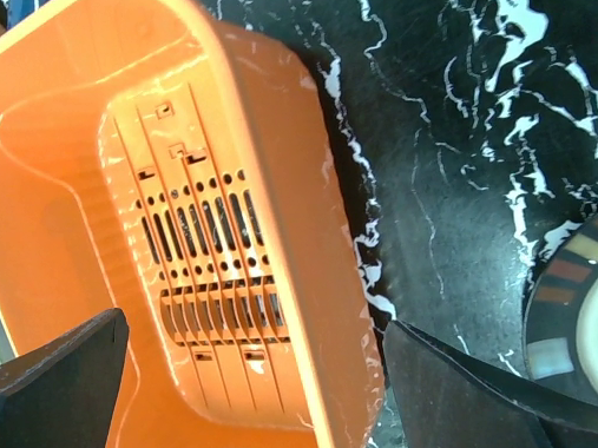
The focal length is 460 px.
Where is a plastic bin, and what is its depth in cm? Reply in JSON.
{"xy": [135, 149], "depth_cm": 43.7}
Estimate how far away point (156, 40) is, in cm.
33.0
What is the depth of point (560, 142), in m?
0.295
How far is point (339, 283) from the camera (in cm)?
31.7
